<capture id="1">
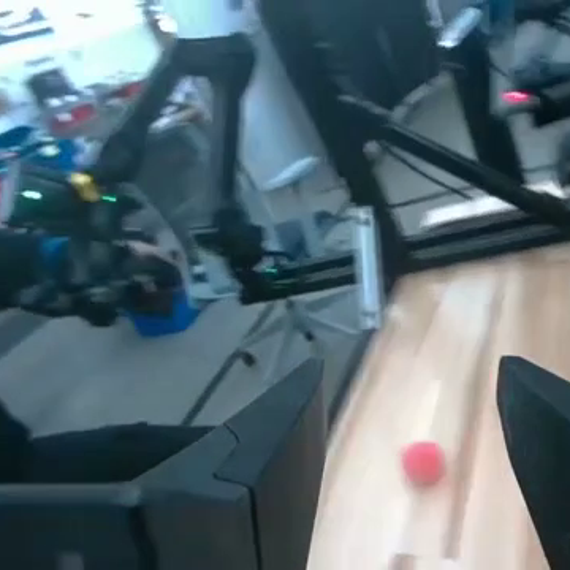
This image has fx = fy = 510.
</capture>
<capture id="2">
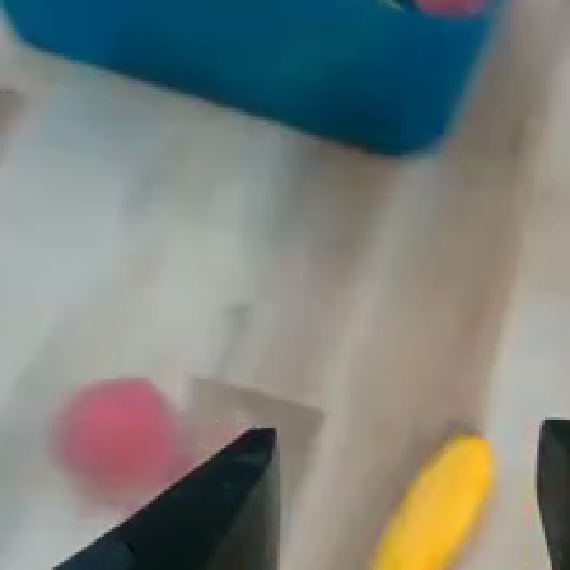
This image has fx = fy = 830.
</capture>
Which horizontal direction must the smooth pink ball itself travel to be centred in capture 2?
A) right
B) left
A
